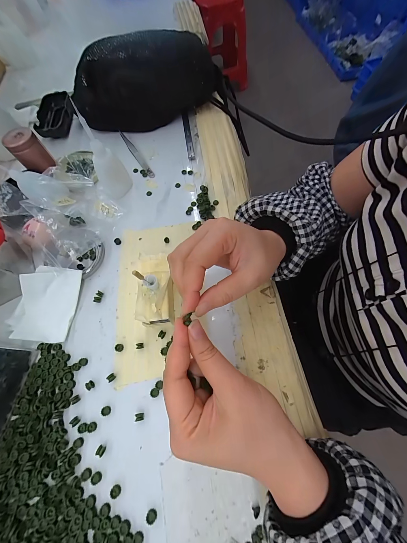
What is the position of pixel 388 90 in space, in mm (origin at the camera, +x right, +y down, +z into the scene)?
(512, -502, 598)

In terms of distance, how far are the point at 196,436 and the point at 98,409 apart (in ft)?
0.471

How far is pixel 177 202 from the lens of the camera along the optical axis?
33.3cm

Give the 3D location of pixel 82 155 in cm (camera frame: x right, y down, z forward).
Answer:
(-20.9, -20.0, 37.1)

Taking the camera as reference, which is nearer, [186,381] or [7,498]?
[186,381]

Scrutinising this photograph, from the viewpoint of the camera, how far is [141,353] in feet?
0.819

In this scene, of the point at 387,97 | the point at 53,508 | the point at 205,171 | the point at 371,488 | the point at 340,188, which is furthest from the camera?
the point at 387,97

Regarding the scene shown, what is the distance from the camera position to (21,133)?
1.042 ft

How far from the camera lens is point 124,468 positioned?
0.692 ft

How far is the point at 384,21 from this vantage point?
1.580 m

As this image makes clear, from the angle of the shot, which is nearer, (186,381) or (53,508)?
(186,381)

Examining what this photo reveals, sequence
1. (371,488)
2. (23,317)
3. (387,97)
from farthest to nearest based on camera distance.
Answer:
(387,97) > (23,317) > (371,488)

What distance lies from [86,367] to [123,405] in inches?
2.38

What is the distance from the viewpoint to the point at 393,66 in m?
0.570

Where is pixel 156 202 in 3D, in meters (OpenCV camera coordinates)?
(-0.072, -0.106, 0.333)

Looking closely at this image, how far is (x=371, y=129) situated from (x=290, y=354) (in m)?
0.794

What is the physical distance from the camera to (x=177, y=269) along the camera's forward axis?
0.597 ft

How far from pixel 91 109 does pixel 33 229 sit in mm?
231

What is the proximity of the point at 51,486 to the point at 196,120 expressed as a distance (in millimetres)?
524

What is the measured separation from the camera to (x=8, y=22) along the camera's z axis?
1.562 ft

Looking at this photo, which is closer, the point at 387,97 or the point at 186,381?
the point at 186,381

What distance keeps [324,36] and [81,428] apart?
294.2 cm

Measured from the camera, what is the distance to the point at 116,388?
237 mm
